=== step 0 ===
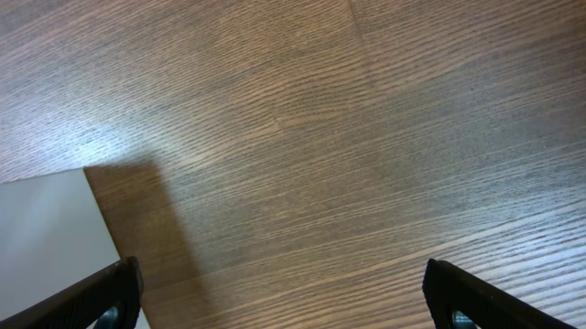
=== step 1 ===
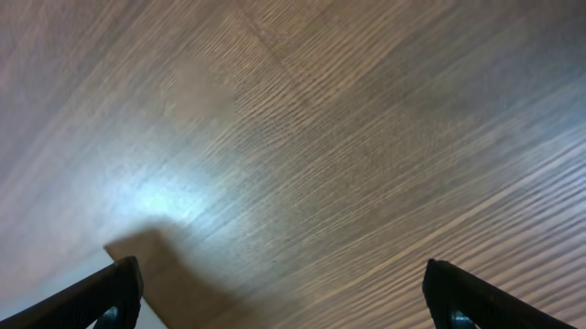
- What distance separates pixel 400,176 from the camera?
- About 21.0 cm
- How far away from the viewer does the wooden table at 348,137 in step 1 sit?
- About 21.3 cm
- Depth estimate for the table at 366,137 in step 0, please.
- About 21.7 cm
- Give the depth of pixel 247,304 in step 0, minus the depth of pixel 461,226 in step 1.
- 3.5 cm
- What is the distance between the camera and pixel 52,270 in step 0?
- About 18.3 cm
